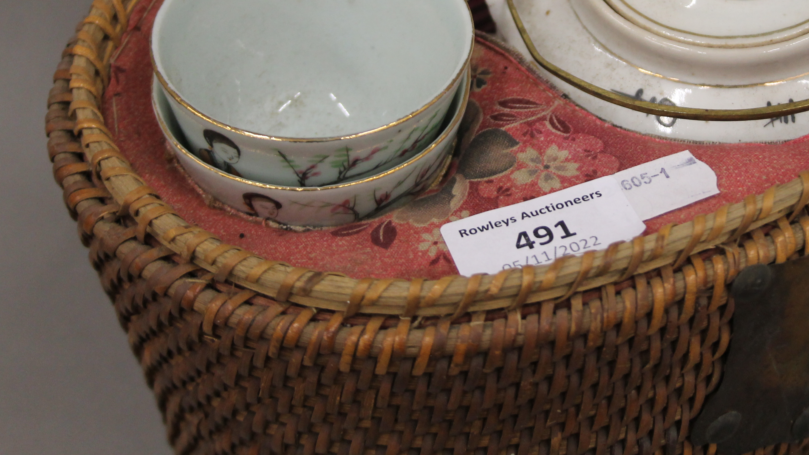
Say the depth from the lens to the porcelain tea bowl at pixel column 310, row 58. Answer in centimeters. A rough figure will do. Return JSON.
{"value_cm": 41}
